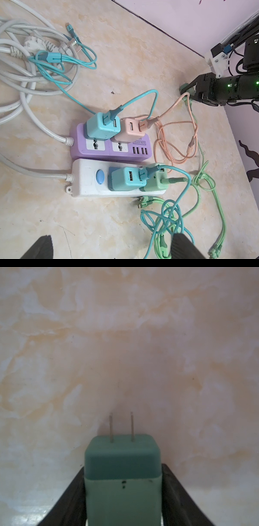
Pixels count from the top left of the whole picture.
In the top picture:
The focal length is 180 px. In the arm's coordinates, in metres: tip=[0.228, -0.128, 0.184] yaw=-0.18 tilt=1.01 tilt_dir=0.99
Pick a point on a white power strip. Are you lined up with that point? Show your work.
White power strip: at (87, 182)
Where the gripper would land if lowered vertically: (37, 238)
Offset right in the image ≈ 0.053 m
Offset up in the image ≈ 0.068 m
Image right, in the arm's axes = (cos(yaw), sin(yaw)) = (cos(-0.18), sin(-0.18)) = (0.984, -0.179)
Image up, in the arm's axes = (-sin(yaw), cos(yaw)) = (0.179, 0.984)
Move = offset right × image right + offset up × image up = 0.053 × (0.984, -0.179) + 0.068 × (0.179, 0.984) = (0.064, 0.057) m
Target = tip + move = (0.228, -0.128) + (0.064, 0.057) = (0.292, -0.071) m
Distance to move = √(0.064² + 0.057²) = 0.086 m
Lined up (within 0.02 m)? 0.086 ≥ 0.02, so no
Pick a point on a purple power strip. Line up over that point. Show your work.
Purple power strip: at (96, 147)
Where the gripper would land if lowered vertically: (37, 238)
Offset right in the image ≈ 0.066 m
Offset up in the image ≈ 0.124 m
Image right, in the arm's axes = (cos(yaw), sin(yaw)) = (cos(-0.18), sin(-0.18)) = (0.984, -0.179)
Image up, in the arm's axes = (-sin(yaw), cos(yaw)) = (0.179, 0.984)
Move = offset right × image right + offset up × image up = 0.066 × (0.984, -0.179) + 0.124 × (0.179, 0.984) = (0.087, 0.110) m
Target = tip + move = (0.228, -0.128) + (0.087, 0.110) = (0.315, -0.018) m
Distance to move = √(0.087² + 0.110²) = 0.140 m
Lined up before moving (within 0.02 m)? 0.140 ≥ 0.02, so no
